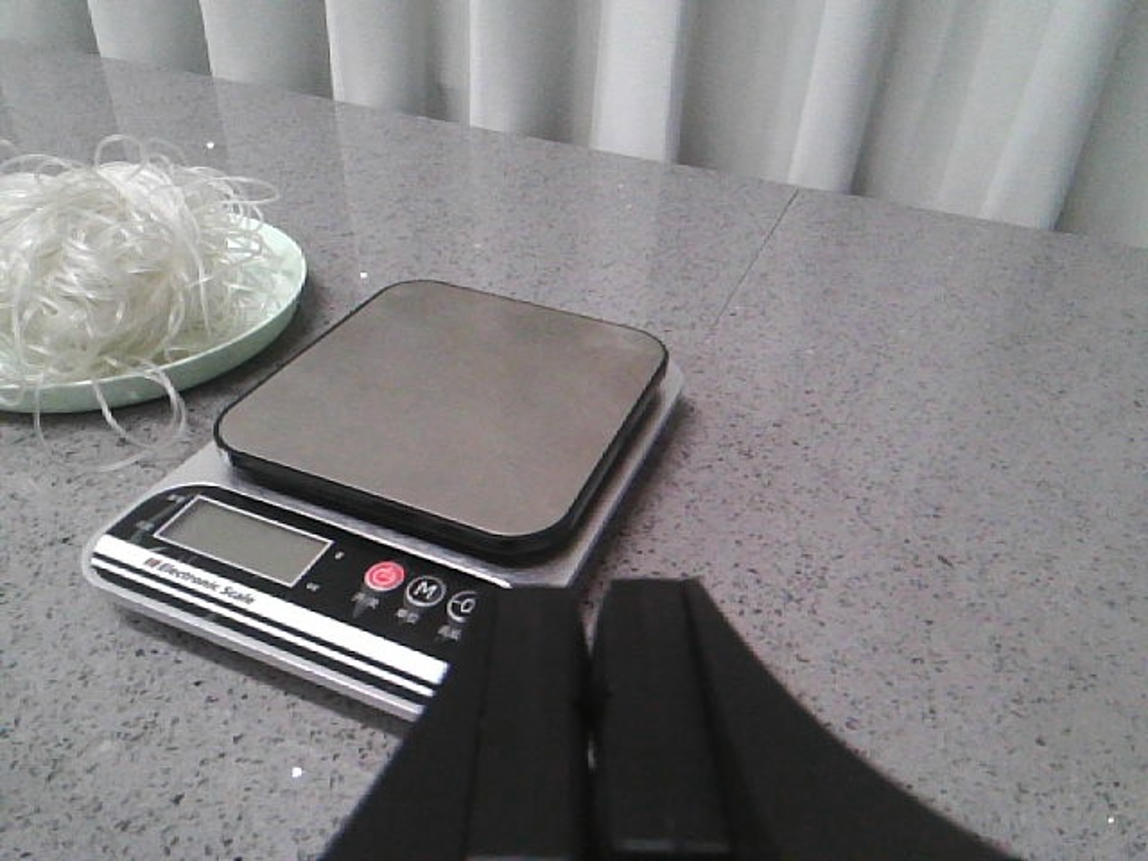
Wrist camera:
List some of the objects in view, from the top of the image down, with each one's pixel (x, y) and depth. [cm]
1. white glass noodles: [135, 257]; 35.7 cm
2. light green plate: [289, 273]; 46.1 cm
3. digital kitchen scale: [343, 522]; 29.5 cm

